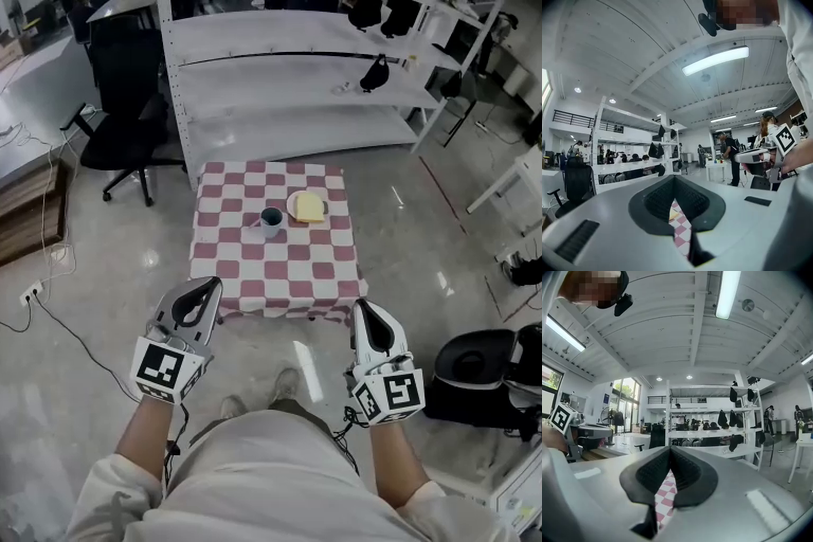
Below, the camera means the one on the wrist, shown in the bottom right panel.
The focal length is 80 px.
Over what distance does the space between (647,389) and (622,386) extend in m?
2.622

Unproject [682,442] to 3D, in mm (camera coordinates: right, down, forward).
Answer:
(153, 1030, 2198)

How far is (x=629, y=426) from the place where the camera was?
192.60 inches

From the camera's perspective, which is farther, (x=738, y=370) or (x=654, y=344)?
(x=738, y=370)

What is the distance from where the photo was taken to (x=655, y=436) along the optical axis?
1679mm

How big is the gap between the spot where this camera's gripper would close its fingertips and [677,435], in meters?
1.163

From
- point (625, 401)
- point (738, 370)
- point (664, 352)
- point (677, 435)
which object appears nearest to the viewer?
point (677, 435)

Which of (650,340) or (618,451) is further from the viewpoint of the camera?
(618,451)

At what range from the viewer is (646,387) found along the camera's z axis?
6485 mm

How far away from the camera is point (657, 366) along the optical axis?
6.472 feet

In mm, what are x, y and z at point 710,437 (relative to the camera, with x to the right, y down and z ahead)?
(876, 839, 2000)

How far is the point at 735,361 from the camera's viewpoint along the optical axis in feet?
6.002

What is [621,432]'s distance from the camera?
13.338 feet

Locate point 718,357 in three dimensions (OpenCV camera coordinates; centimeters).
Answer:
(105.3, -126.0, 175.8)

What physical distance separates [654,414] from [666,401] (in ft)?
18.430

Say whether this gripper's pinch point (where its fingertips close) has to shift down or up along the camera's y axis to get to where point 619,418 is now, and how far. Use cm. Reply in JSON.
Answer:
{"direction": "down", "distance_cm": 57.3}

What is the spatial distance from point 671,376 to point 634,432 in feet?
15.413

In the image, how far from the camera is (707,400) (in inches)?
253.19

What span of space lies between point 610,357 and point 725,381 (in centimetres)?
618.7

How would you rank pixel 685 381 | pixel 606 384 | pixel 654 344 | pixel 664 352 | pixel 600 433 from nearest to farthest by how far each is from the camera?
1. pixel 600 433
2. pixel 654 344
3. pixel 664 352
4. pixel 606 384
5. pixel 685 381

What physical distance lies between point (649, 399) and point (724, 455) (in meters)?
6.323

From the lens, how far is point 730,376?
468.1cm

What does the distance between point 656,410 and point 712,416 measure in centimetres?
428.5

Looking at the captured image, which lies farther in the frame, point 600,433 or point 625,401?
point 625,401

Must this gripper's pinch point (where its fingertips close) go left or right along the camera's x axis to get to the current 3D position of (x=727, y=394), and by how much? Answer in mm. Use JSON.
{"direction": "right", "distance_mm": 1157}

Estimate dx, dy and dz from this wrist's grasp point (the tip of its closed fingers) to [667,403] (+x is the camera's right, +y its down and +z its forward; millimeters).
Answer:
(-144, -100, 1185)

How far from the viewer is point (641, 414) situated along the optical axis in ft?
19.257
